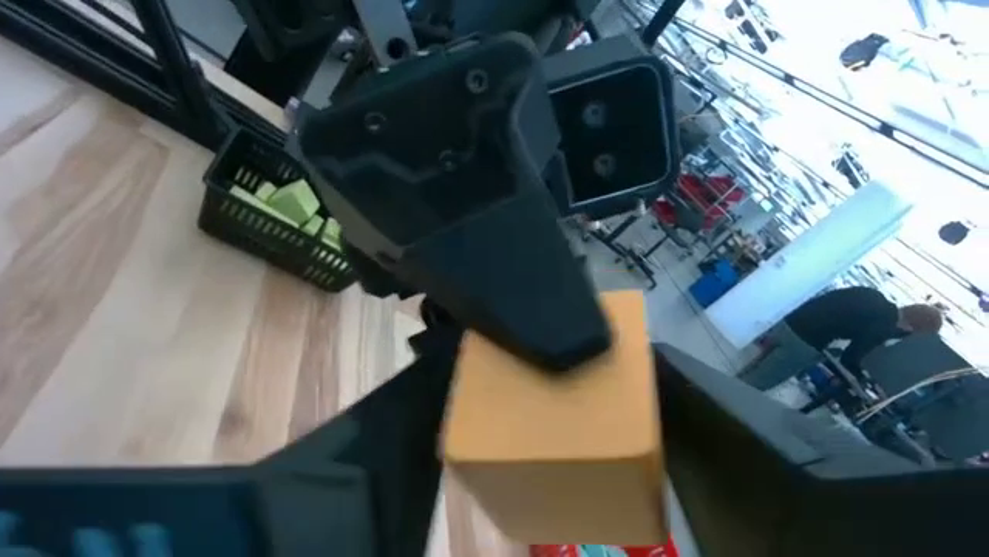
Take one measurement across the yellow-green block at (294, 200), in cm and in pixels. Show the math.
Real span ≈ 3.7 cm
Edge pixels: (281, 187), (311, 217)
Span in pixels = sqrt((311 - 281)^2 + (217 - 187)^2) = 42 px
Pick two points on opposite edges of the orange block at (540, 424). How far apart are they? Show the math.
Real span ≈ 3.0 cm
Edge pixels: (443, 432), (659, 416)
Span in pixels = sqrt((659 - 443)^2 + (432 - 416)^2) = 217 px
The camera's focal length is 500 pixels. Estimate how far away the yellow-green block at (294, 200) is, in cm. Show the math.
Depth = focal length * real span / span in pixels = 500 * 3.7 / 42 = 44.0 cm
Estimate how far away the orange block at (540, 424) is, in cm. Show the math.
Depth = focal length * real span / span in pixels = 500 * 3.0 / 217 = 6.9 cm
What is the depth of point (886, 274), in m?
4.13
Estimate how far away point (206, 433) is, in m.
0.30
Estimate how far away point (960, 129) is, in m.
3.74
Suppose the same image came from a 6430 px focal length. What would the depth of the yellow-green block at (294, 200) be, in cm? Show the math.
Depth = focal length * real span / span in pixels = 6430 * 3.7 / 42 = 566.5 cm
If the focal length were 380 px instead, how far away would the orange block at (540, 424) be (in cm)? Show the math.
Depth = focal length * real span / span in pixels = 380 * 3.0 / 217 = 5.3 cm
